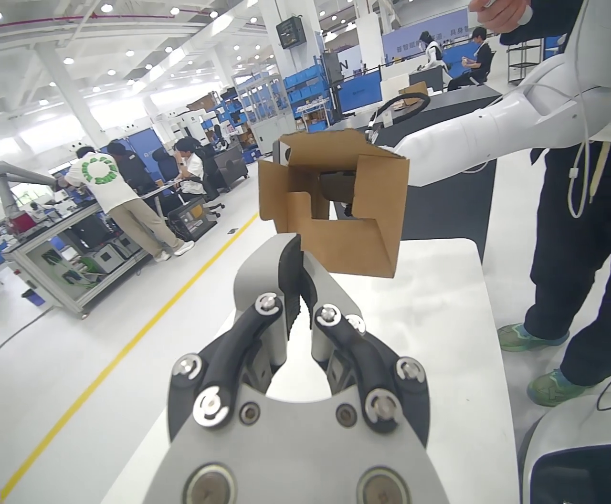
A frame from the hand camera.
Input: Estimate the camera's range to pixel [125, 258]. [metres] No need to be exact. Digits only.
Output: 2.62
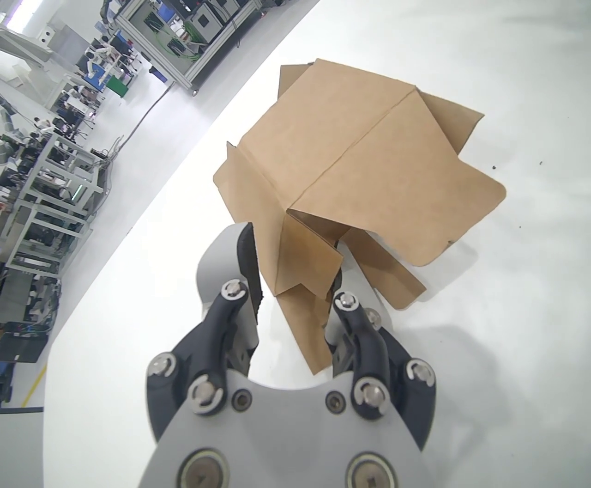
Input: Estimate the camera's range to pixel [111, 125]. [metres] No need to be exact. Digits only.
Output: 4.36
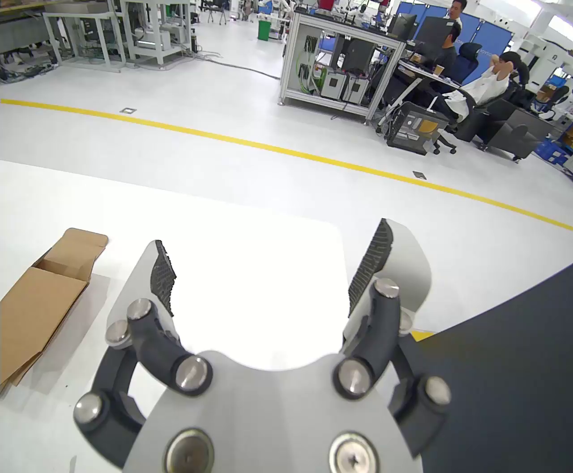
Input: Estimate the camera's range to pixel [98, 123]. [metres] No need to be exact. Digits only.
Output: 1.80
